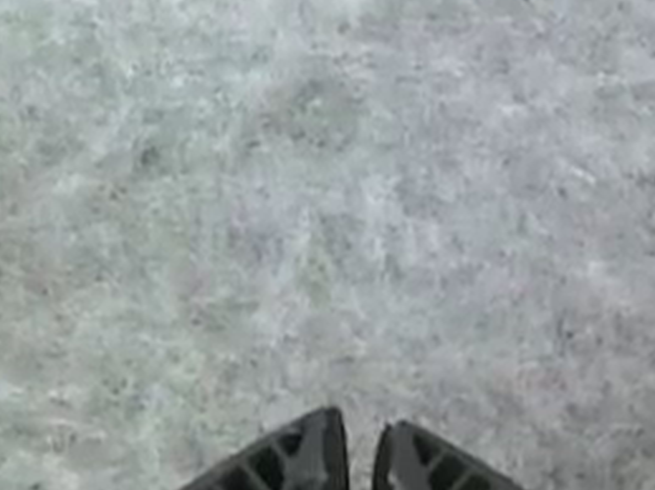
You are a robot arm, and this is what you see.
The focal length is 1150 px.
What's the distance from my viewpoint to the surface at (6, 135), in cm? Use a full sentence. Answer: The camera sees the surface at (6, 135) at a depth of 19.4 cm.
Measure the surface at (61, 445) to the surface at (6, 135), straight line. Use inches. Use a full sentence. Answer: From the surface at (61, 445) to the surface at (6, 135) it is 2.1 in.
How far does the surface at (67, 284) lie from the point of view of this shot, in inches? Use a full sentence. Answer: The camera sees the surface at (67, 284) at a depth of 7.2 in.
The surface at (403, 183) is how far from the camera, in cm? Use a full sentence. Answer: The estimated depth of the surface at (403, 183) from the camera is 19.5 cm.
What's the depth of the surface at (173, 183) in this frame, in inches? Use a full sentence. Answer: The camera is separated from the surface at (173, 183) by 7.6 in.
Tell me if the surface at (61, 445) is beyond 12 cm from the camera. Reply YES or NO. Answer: YES
